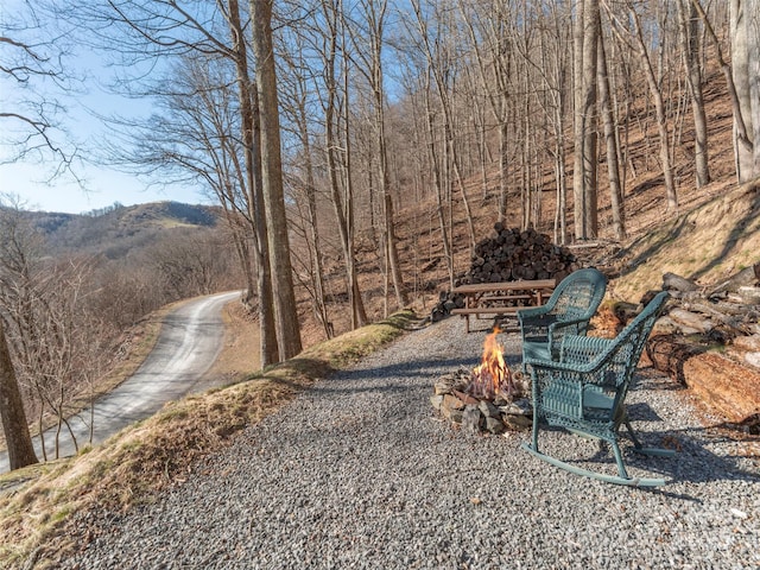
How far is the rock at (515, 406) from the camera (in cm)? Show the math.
Edges: (499, 407), (532, 408)
Physical span ≈ 26.3 cm
Span in the image = √((532 − 499)² + (408 − 407)²) = 33 px
Focal length ≈ 370 px
Depth = focal length × physical span / span in the image = 370 × 26.3 / 33 = 294.9 cm
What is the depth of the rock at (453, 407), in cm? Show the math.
Edges: (454, 396), (450, 422)
Physical span ≈ 23.0 cm
Span in the image = √((454 − 450)² + (422 − 396)²) = 26 px
Depth = focal length × physical span / span in the image = 370 × 23.0 / 26 = 327.3 cm
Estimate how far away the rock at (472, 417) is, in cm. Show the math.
Edges: (473, 404), (473, 433)
Physical span ≈ 23.5 cm
Span in the image = 433 − 404 = 29 px
Depth = focal length × physical span / span in the image = 370 × 23.5 / 29 = 299.8 cm
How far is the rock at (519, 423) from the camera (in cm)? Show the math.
Edges: (503, 421), (532, 422)
Physical span ≈ 23.4 cm
Span in the image = √((532 − 503)² + (422 − 421)²) = 29 px
Depth = focal length × physical span / span in the image = 370 × 23.4 / 29 = 298.6 cm
